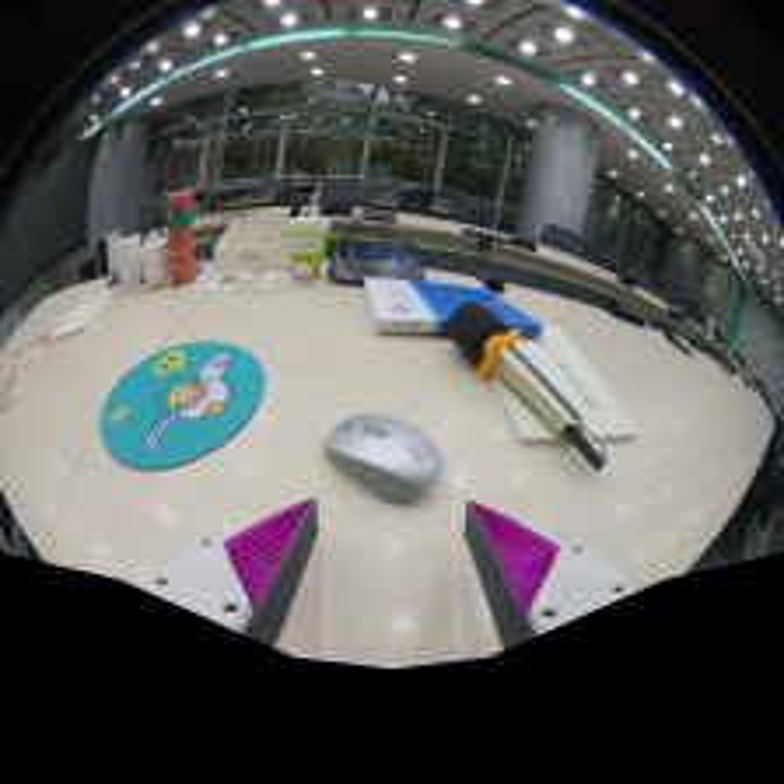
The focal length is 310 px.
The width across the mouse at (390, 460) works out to 59 mm.
